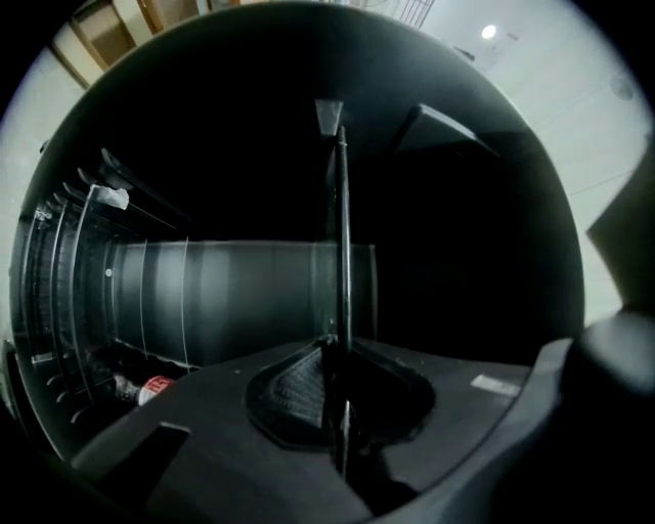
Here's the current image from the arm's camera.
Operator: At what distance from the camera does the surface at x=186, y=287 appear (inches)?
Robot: 9.9 inches.
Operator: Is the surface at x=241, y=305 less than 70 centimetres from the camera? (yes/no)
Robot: Yes.
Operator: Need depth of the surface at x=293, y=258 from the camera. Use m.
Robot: 0.305 metres.
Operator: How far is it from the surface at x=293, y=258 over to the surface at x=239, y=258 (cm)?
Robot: 10.9 centimetres.
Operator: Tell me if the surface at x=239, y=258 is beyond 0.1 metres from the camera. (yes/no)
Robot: Yes.
